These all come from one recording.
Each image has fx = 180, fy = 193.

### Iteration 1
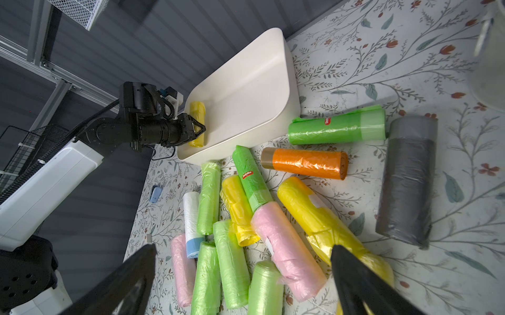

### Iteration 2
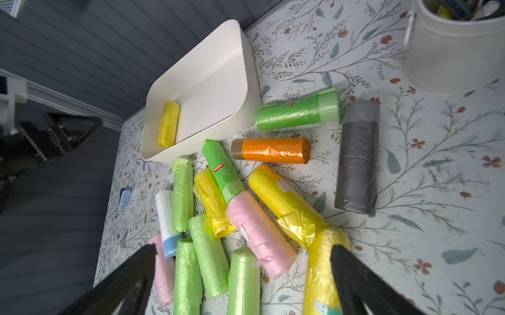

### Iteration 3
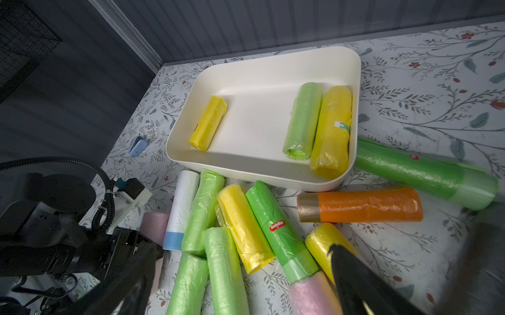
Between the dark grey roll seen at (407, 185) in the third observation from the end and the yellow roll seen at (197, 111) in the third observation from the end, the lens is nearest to the dark grey roll.
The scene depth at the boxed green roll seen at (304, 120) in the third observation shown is 0.321 m.
